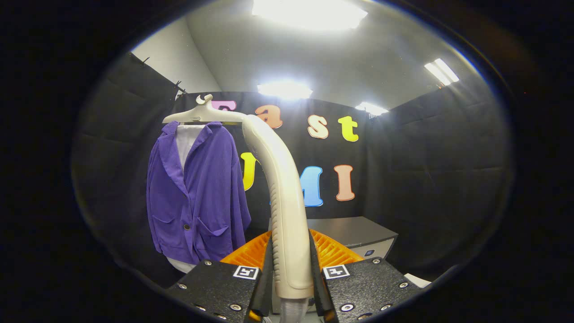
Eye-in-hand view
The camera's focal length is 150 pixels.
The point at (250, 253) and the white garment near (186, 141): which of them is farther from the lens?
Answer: white garment near (186, 141)
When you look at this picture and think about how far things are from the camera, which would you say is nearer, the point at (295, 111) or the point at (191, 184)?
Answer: point at (191, 184)
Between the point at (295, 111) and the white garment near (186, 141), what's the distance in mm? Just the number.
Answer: 893
